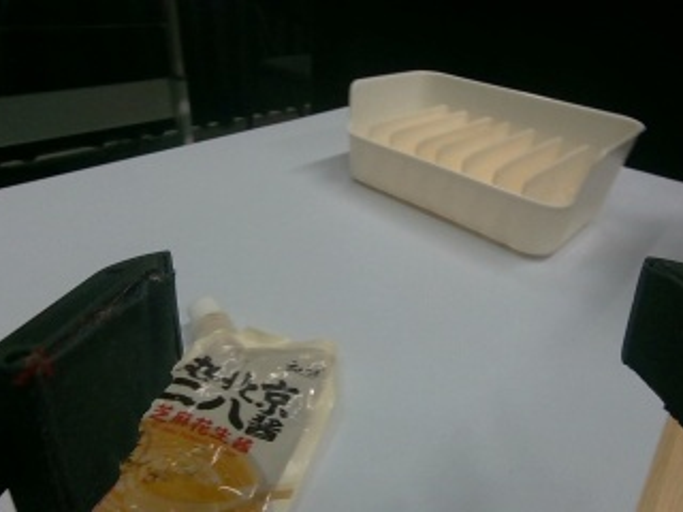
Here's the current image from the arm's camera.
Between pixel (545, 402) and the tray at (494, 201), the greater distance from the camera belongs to the tray at (494, 201).
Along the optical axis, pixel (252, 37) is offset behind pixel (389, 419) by 2.242 meters.
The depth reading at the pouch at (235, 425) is 0.206 meters.
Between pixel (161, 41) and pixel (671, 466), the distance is 2.154 meters.
